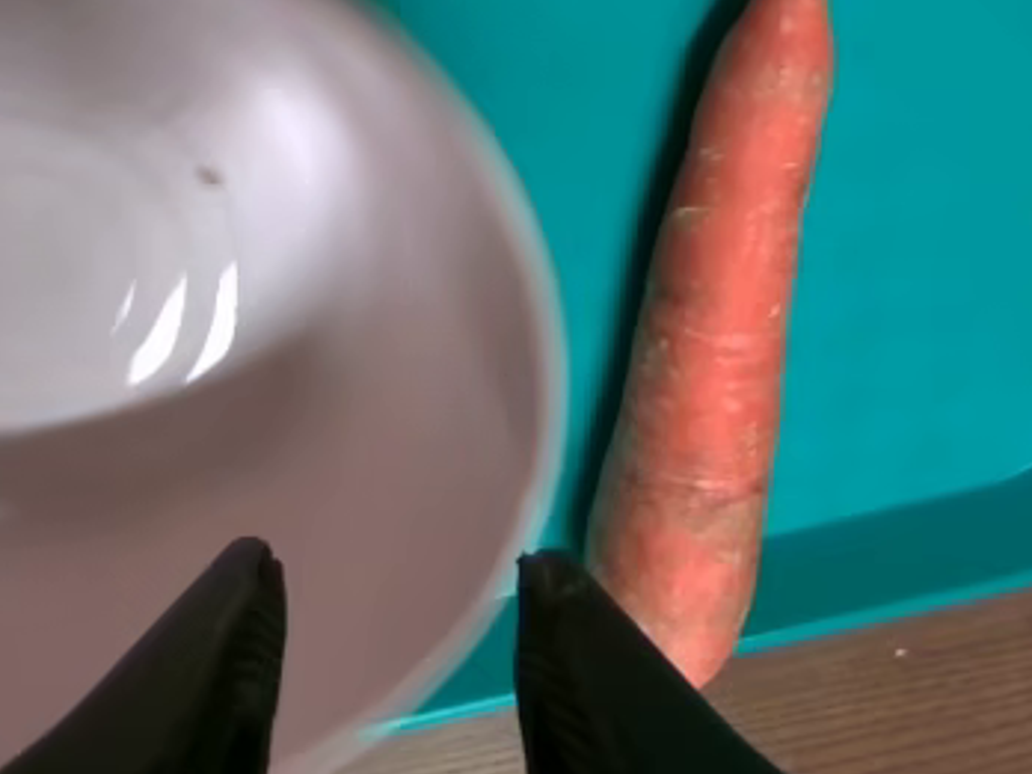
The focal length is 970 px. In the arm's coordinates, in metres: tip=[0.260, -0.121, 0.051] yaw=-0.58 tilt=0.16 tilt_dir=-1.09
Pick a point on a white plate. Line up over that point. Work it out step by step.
White plate: at (1, 286)
Going straight down, the gripper lands at: (348, 303)
Offset right in the image ≈ -0.047 m
Offset up in the image ≈ 0.006 m
Image right, in the arm's axes = (cos(yaw), sin(yaw)) = (cos(-0.58), sin(-0.58)) = (0.836, -0.548)
Image up, in the arm's axes = (-sin(yaw), cos(yaw)) = (0.548, 0.836)
Move = offset right × image right + offset up × image up = -0.047 × (0.836, -0.548) + 0.006 × (0.548, 0.836) = (-0.036, 0.031) m
New position = tip + move = (0.260, -0.121) + (-0.036, 0.031) = (0.224, -0.090) m
Length of the move = √((-0.036)² + 0.031²) = 0.048 m
Already lined up (within 0.02 m)? 0.048 ≥ 0.02, so no
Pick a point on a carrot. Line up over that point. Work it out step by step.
Carrot: at (674, 541)
Going straight down, the gripper lands at: (348, 303)
Offset right in the image ≈ 0.049 m
Offset up in the image ≈ -0.038 m
Image right, in the arm's axes = (cos(yaw), sin(yaw)) = (cos(-0.58), sin(-0.58)) = (0.836, -0.548)
Image up, in the arm's axes = (-sin(yaw), cos(yaw)) = (0.548, 0.836)
Move = offset right × image right + offset up × image up = 0.049 × (0.836, -0.548) + (-0.038) × (0.548, 0.836) = (0.020, -0.059) m
New position = tip + move = (0.260, -0.121) + (0.020, -0.059) = (0.280, -0.180) m
Length of the move = √(0.020² + (-0.059)²) = 0.062 m
Already lined up (within 0.02 m)? 0.062 ≥ 0.02, so no
